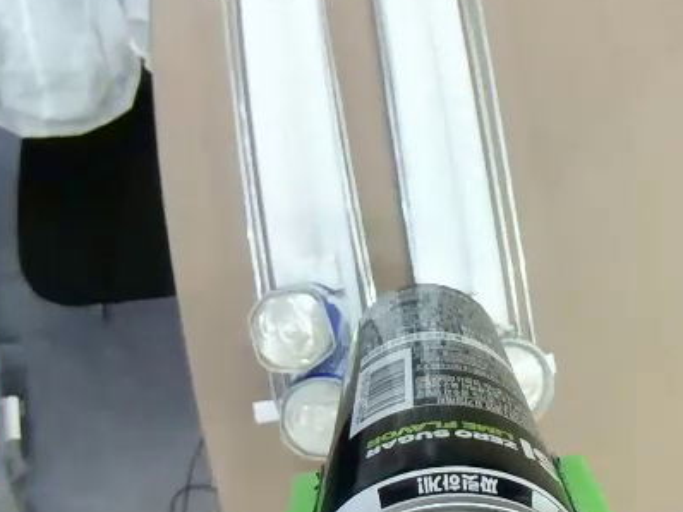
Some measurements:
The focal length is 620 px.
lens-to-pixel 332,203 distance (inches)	19.4
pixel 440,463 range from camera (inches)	4.1
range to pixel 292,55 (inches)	19.6
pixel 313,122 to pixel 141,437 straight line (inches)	46.8
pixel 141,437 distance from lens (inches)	56.7
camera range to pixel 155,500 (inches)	56.4
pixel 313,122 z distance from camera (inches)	19.5
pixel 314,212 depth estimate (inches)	19.4
